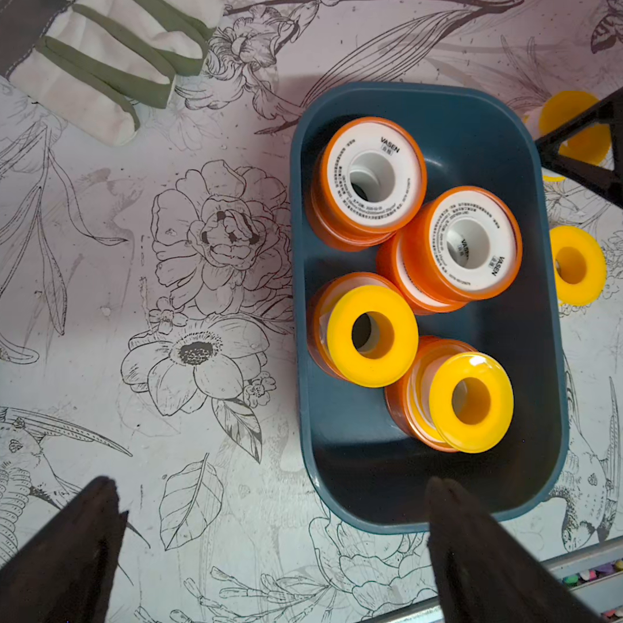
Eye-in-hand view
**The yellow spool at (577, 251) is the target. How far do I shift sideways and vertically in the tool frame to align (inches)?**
9.1 right, then 1.1 down

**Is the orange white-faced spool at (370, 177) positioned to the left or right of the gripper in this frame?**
right

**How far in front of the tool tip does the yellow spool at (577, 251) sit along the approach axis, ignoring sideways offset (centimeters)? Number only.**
21.4

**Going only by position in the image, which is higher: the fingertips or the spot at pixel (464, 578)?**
the fingertips

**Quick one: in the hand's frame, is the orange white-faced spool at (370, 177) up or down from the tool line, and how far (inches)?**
1.0 up

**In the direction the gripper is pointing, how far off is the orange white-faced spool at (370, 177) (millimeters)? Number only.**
218

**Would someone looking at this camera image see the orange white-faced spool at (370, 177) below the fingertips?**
no

